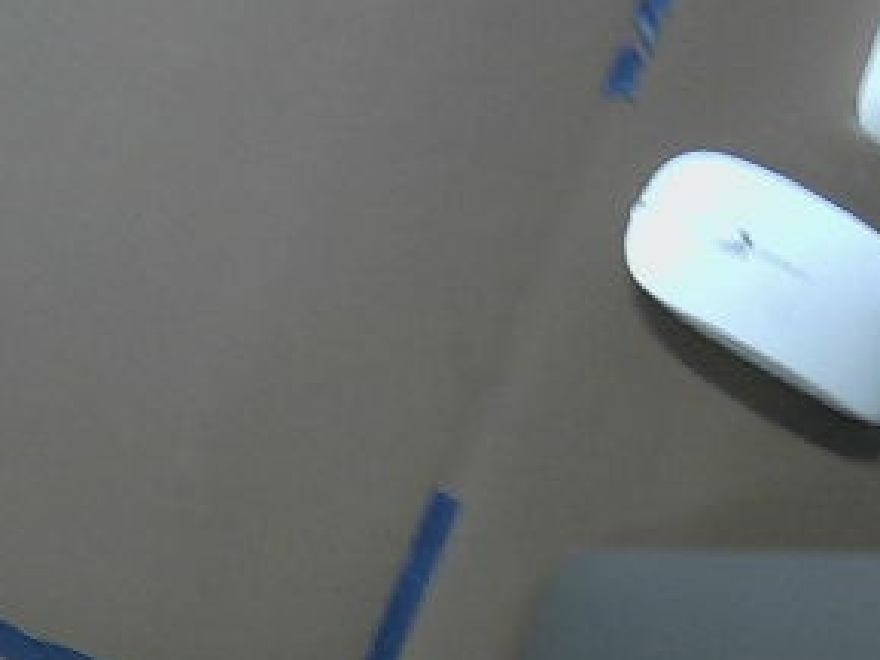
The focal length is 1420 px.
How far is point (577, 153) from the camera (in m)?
0.460
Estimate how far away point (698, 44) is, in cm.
47.6
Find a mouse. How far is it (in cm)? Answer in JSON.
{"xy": [747, 253], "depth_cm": 44.7}
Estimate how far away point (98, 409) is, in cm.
41.2
